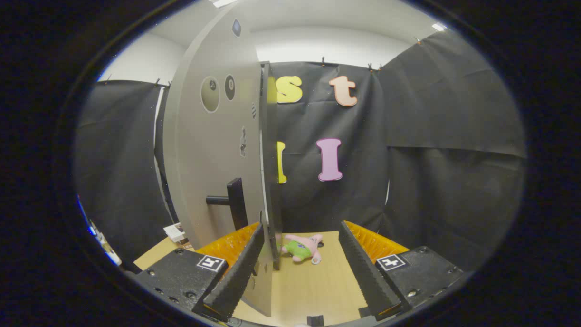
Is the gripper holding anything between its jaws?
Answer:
No, the jaws are open and nothing is gripped between them.
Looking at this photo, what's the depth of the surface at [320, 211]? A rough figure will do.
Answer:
Roughly 112 centimetres.
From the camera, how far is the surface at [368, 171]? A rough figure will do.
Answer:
The surface at [368, 171] sits about 106 centimetres away.
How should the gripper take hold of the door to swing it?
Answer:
Grasp the dark lever handle securely and move it gently, keeping the jaws clear of the door's edge.
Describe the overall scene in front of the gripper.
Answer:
A pale door with a dark lever handle stands open over a light wooden surface, with a small soft-looking toy lying beside it. Dark cloth hangs behind, decorated with colourful letter shapes. The two jaws of the gripper reach in from the bottom of the view.
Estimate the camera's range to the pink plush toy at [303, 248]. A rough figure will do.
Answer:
67 centimetres, roughly.
